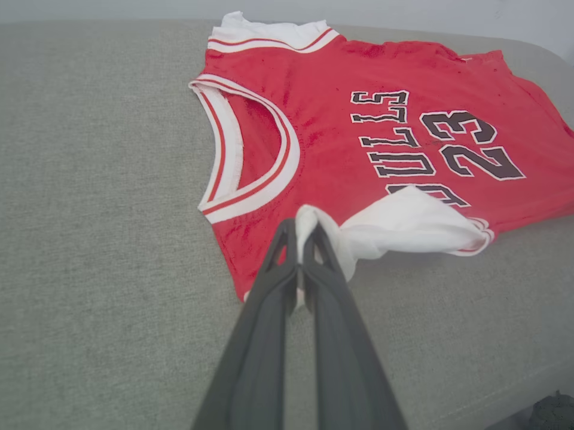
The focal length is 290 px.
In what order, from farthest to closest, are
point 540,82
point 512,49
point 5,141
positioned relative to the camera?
point 512,49
point 540,82
point 5,141

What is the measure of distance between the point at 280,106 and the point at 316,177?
0.09 meters

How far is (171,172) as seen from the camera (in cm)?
23.9

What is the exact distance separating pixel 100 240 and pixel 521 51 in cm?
68.6

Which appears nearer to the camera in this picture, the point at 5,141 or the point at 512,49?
the point at 5,141

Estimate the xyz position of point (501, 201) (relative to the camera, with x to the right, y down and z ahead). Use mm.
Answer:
(204, -13, 259)

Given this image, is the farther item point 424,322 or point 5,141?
point 5,141

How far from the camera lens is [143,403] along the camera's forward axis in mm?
174

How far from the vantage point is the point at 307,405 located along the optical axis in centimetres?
18.4

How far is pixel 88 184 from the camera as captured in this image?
22.7 centimetres

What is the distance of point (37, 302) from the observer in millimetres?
187

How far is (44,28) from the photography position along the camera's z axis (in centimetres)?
35.0

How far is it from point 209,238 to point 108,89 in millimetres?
191

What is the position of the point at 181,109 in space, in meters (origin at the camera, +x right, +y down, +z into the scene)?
(-0.098, -0.099, 0.279)

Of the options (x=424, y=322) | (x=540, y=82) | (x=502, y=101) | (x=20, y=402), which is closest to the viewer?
(x=20, y=402)

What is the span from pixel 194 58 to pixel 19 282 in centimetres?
26.5

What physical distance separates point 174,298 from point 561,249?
34.3cm

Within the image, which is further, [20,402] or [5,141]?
[5,141]

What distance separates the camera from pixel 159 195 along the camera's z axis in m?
0.23

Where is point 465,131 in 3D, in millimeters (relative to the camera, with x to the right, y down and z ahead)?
(198, -94, 305)

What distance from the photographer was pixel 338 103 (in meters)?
0.30

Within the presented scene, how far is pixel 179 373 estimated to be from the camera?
182mm

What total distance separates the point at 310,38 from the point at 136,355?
14.66 inches
